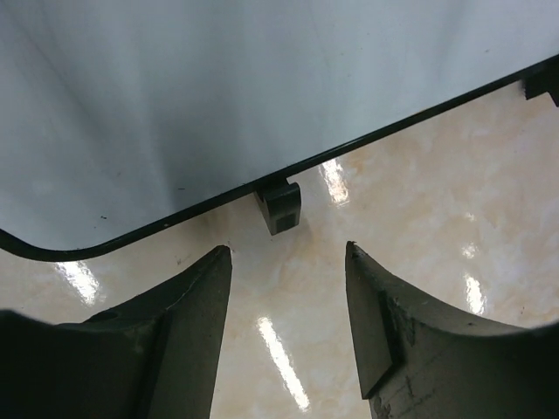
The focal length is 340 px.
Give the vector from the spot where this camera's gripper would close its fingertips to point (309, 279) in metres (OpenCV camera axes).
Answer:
(0.012, 0.017, 0.029)

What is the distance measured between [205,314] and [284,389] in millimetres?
123

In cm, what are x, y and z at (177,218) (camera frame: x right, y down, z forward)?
(-3.8, 0.3, 12.1)

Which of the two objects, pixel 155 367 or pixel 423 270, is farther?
pixel 423 270

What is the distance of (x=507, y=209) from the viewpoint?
0.204 meters

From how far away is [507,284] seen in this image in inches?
8.96

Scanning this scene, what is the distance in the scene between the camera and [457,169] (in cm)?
18.3

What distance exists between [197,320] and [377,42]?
0.096m

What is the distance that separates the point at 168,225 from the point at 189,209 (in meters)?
0.010

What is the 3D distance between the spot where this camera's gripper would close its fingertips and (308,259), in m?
0.028

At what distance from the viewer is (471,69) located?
0.125 meters

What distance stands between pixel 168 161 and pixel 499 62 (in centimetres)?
12.6

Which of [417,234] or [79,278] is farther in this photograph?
[417,234]

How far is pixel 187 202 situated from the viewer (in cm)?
11.7

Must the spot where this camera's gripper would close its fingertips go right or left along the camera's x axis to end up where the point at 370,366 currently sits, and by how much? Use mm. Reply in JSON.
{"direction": "right", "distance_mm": 25}

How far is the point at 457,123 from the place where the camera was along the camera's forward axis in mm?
173

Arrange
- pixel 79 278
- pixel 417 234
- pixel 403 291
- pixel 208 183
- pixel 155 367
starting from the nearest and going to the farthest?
pixel 155 367, pixel 403 291, pixel 208 183, pixel 79 278, pixel 417 234

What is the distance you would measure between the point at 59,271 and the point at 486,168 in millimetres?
217

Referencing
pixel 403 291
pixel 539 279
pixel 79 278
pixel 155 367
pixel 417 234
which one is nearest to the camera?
pixel 155 367

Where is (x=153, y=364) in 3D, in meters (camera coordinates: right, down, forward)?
(-0.026, 0.030, 0.066)

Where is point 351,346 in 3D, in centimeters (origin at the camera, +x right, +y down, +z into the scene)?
(4.1, 8.2, 20.4)

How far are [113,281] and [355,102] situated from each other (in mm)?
124

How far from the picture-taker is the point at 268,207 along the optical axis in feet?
0.409

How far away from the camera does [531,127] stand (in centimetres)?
18.8

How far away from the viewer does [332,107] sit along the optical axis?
0.112 meters

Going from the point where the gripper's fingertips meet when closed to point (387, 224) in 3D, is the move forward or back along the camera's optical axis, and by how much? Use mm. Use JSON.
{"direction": "forward", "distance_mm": 32}

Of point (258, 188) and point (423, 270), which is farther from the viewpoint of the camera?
point (423, 270)
